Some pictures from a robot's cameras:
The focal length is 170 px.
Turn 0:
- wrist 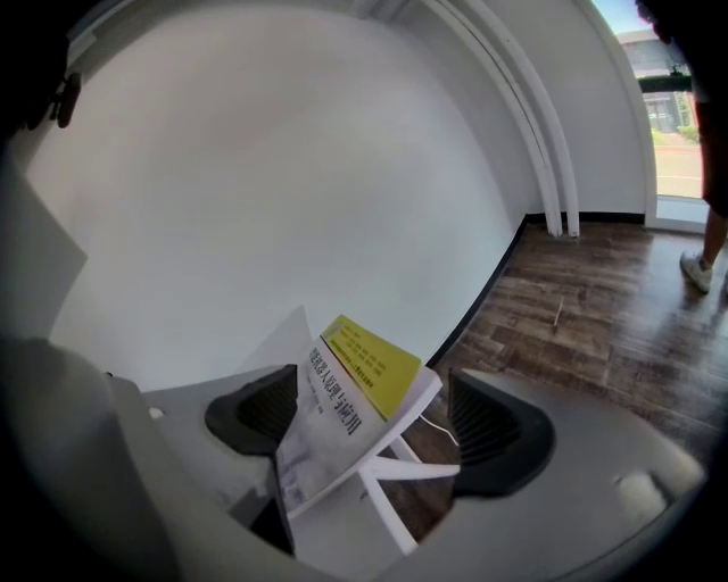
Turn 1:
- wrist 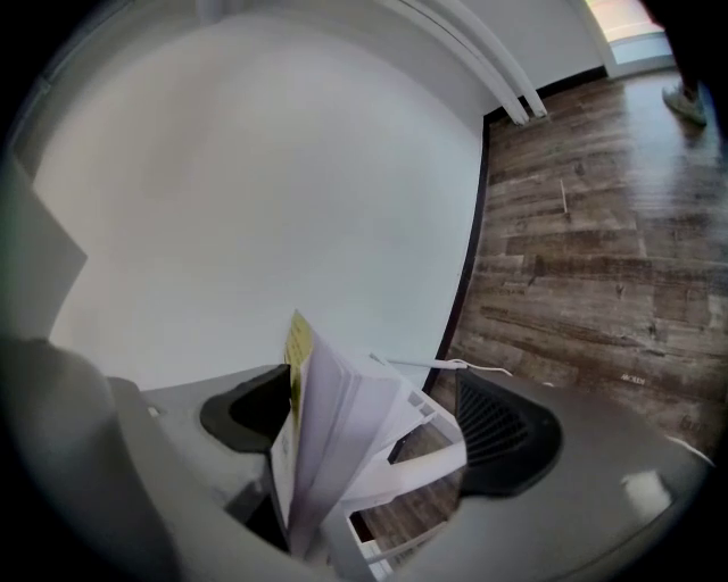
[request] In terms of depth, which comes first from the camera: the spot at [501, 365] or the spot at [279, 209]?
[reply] spot at [279, 209]
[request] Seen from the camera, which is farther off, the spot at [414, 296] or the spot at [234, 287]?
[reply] spot at [414, 296]
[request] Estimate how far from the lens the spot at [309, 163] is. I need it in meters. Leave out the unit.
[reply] 0.444
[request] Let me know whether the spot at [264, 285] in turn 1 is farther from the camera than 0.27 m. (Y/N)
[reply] Y
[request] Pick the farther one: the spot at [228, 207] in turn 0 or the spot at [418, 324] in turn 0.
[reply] spot at [418, 324] in turn 0
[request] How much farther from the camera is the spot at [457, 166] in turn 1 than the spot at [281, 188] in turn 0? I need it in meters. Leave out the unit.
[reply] 0.238
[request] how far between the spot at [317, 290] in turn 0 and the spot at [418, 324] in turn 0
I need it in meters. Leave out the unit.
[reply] 0.461
